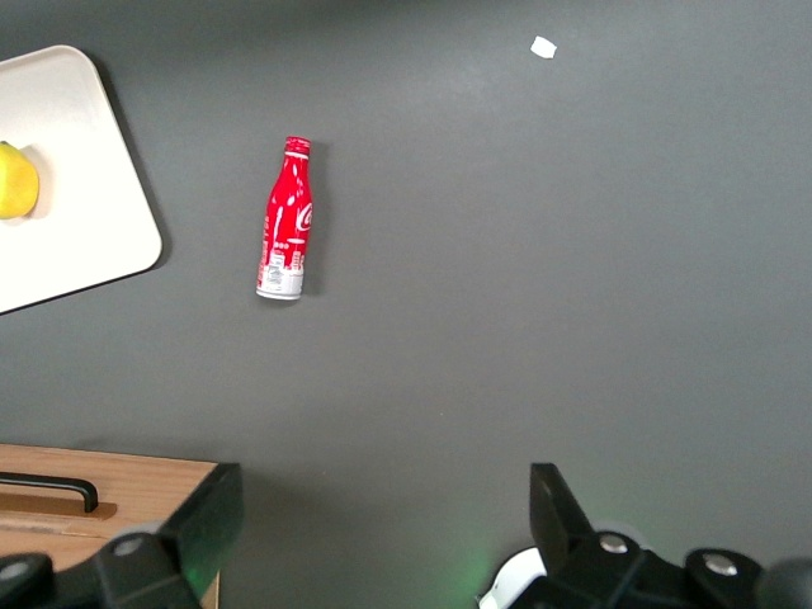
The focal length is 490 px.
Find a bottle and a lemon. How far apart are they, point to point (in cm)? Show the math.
Bottle: at (288, 212), depth ≈ 55.9 cm
Lemon: at (18, 171), depth ≈ 54.4 cm
Difference in the image plane ≈ 30.5 cm
Depth difference = 55.9 - 54.4 = 1.5 cm
Distance = √(difference in the image plane² + depth difference²) = √(30.5² + 1.5²) = 30.5 cm
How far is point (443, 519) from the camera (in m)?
0.663
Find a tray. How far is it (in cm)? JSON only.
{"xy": [89, 234], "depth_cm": 59.5}
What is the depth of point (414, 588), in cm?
67.6
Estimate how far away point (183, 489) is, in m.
0.573
